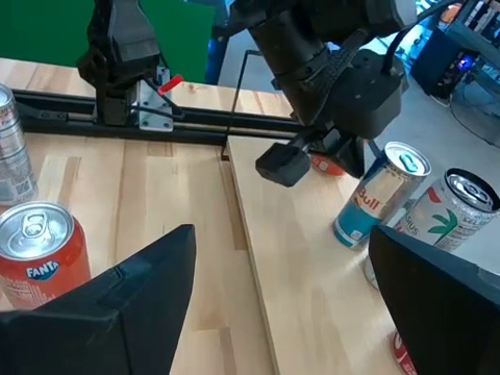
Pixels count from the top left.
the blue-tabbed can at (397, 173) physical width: 5.1 cm
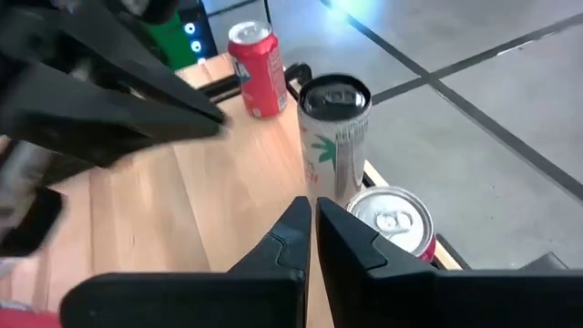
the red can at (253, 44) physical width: 5.9 cm
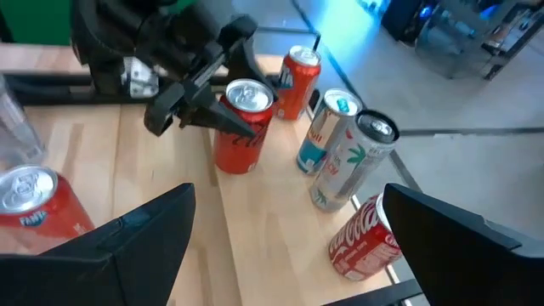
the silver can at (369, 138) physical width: 4.8 cm
